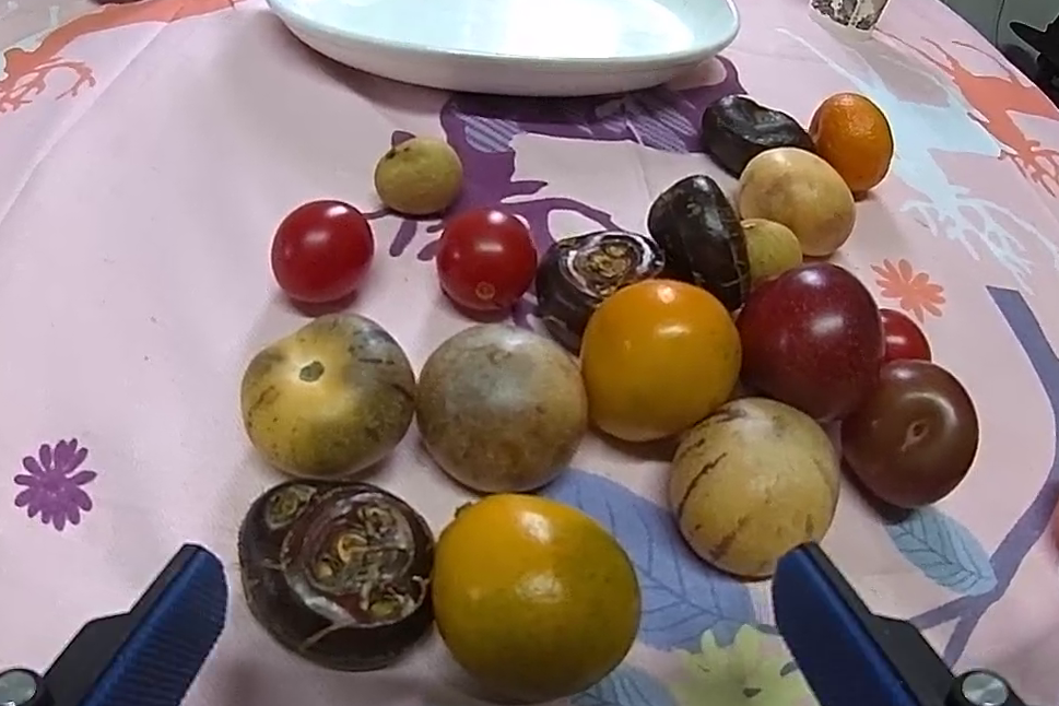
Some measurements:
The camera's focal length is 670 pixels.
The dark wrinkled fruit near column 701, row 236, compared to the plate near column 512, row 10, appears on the right side in the image.
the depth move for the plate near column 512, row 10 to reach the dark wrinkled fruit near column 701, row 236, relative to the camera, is closer
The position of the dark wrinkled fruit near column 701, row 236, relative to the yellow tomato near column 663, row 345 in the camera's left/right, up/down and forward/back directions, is 0.020 meters right, 0.031 meters up and 0.035 meters forward.
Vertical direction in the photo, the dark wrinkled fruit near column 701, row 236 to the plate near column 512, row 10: up.
